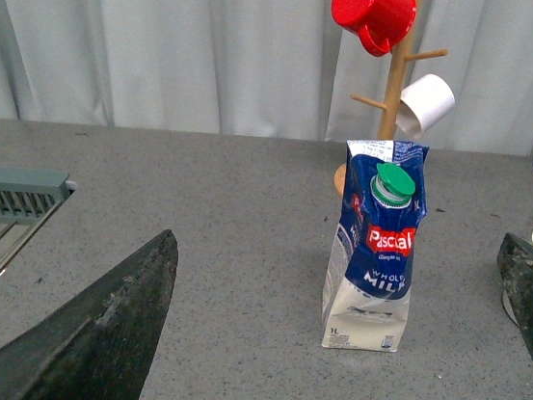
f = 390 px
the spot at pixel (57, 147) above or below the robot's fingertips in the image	Above.
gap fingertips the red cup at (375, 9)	35.6 centimeters.
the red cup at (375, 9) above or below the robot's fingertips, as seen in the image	Above.
